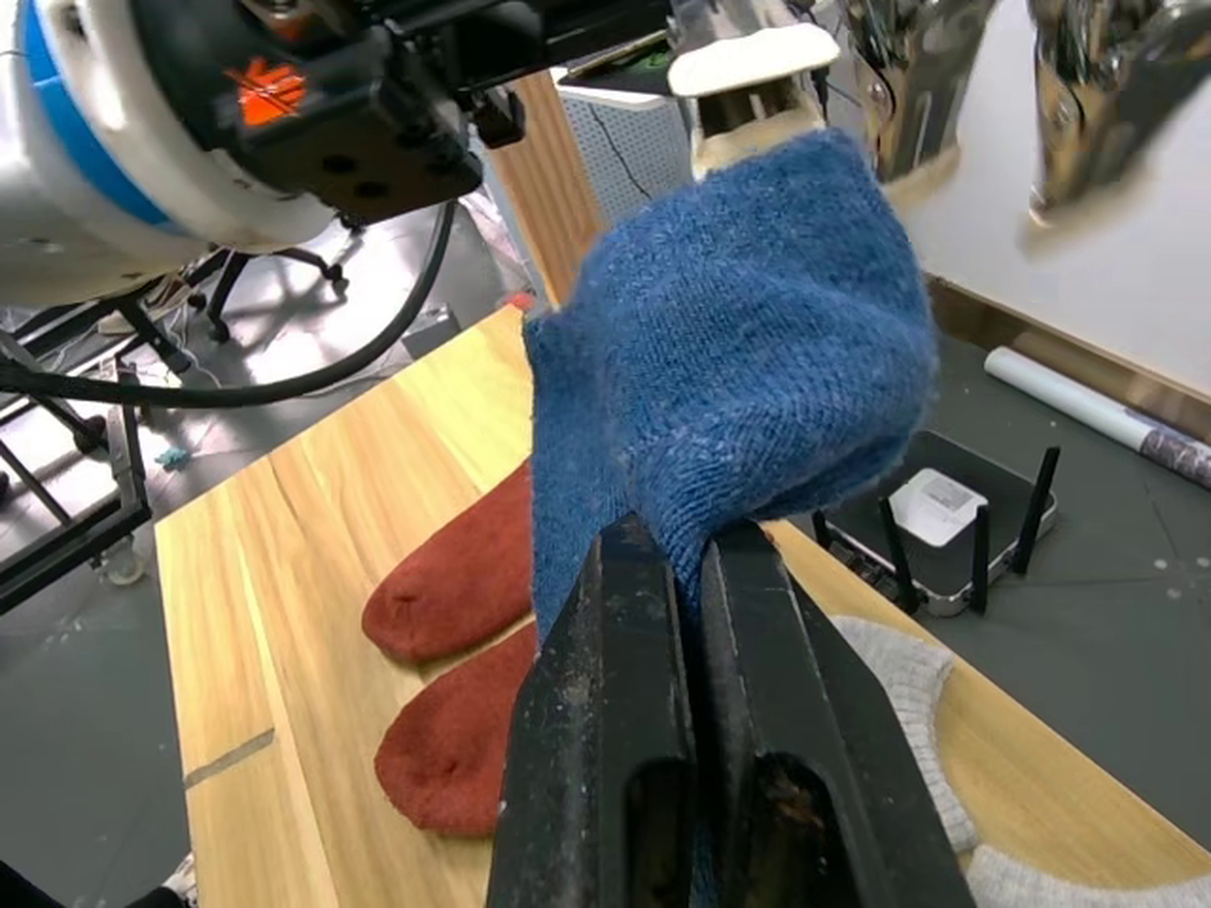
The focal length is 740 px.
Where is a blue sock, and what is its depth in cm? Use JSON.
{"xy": [733, 369], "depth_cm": 9.4}
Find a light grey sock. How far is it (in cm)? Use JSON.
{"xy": [911, 666], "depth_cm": 27.5}
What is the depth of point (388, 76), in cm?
11.8
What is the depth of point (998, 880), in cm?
22.9
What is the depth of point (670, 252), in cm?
10.4
